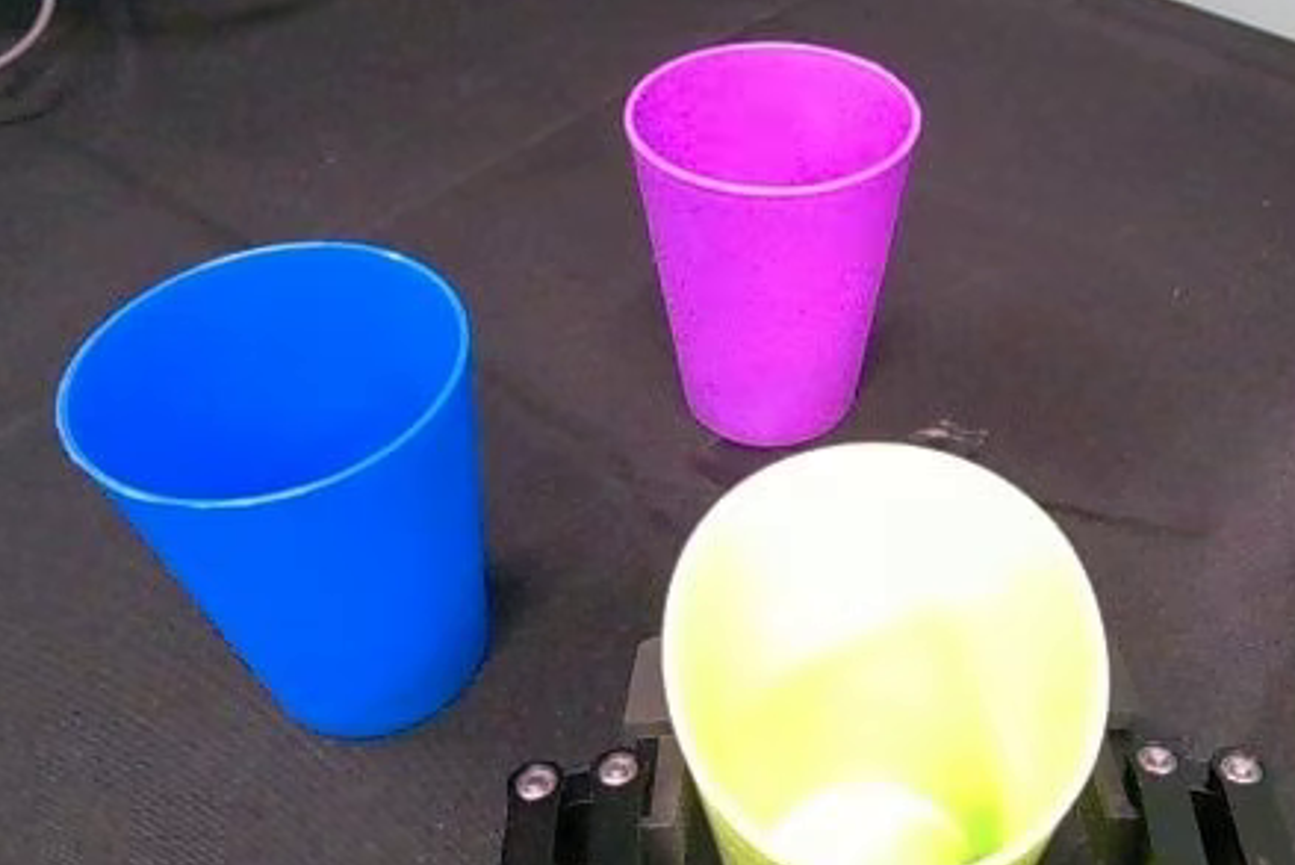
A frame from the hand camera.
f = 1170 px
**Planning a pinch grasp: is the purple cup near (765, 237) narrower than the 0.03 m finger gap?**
no

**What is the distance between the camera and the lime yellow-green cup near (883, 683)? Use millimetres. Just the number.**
190

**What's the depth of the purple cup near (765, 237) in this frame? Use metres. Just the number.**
0.234

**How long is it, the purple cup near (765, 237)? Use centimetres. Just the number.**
9.4

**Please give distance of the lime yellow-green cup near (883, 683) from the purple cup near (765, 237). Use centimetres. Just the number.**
9.2

